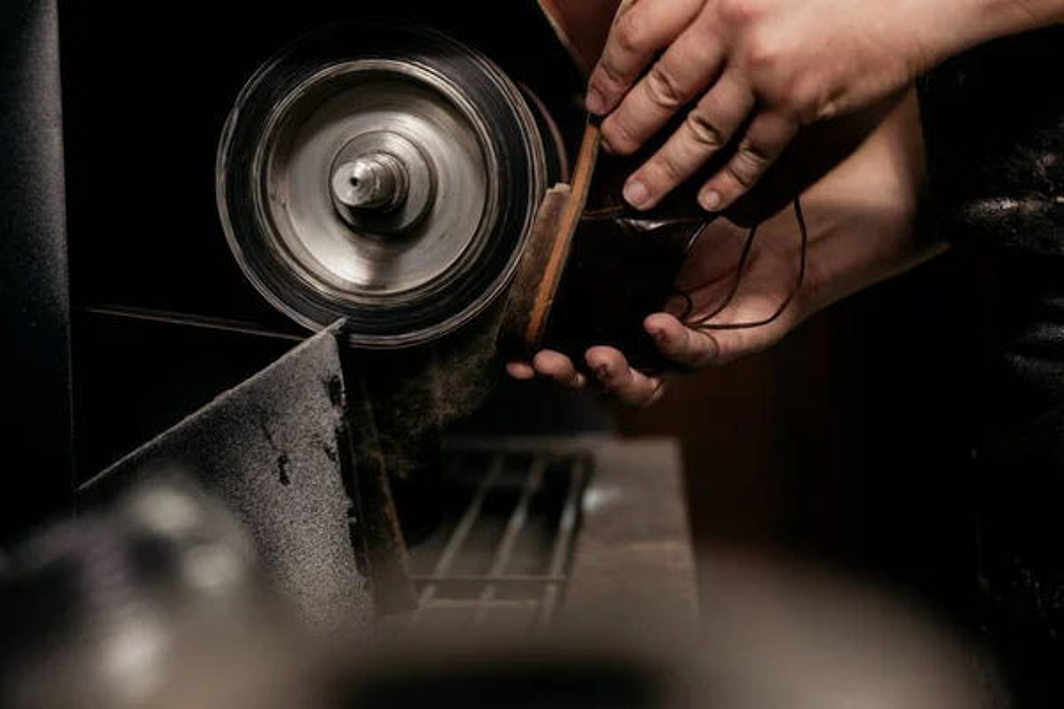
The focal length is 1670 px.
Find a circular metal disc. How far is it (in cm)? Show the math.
Position in the image: (380, 183)
Edges: (224, 137), (529, 222)
Span in the image = sqrt((529 - 224)^2 + (222 - 137)^2) = 317 px
Physical span: about 18.0 cm
Distance from the camera = focal length * physical span / span in the image = 1670 * 18.0 / 317 = 94.8 cm
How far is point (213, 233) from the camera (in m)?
0.976
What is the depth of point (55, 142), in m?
0.929
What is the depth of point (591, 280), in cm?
93.4
